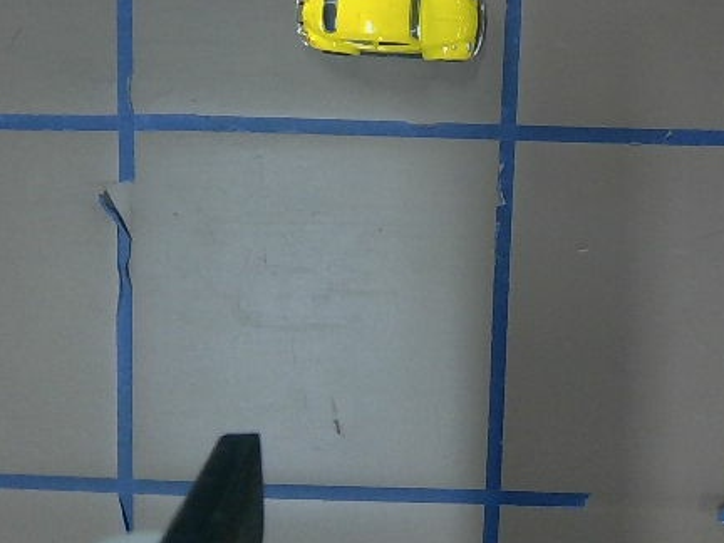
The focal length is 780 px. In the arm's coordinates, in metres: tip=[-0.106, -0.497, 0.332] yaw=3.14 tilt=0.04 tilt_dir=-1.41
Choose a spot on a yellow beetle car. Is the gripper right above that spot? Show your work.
Yellow beetle car: pixel (351, 15)
Spot straight below the gripper: (455, 226)
Offset right in the picture ≈ -0.059 m
Offset up in the picture ≈ 0.129 m
Picture right, in the arm's axes = (cos(yaw), sin(yaw)) = (cos(3.14), sin(3.14)) = (-1.000, 0.002)
Picture up, in the arm's axes = (-sin(yaw), cos(yaw)) = (-0.002, -1.000)
Move = offset right × picture right + offset up × picture up = -0.059 × (-1.000, 0.002) + 0.129 × (-0.002, -1.000) = (0.059, -0.129) m
New position = tip + move = (-0.106, -0.497) + (0.059, -0.129) = (-0.047, -0.626) m
Length of the move = √(0.059² + (-0.129)²) = 0.142 m
Lined up (within 0.02 m)? 0.142 ≥ 0.02, so no
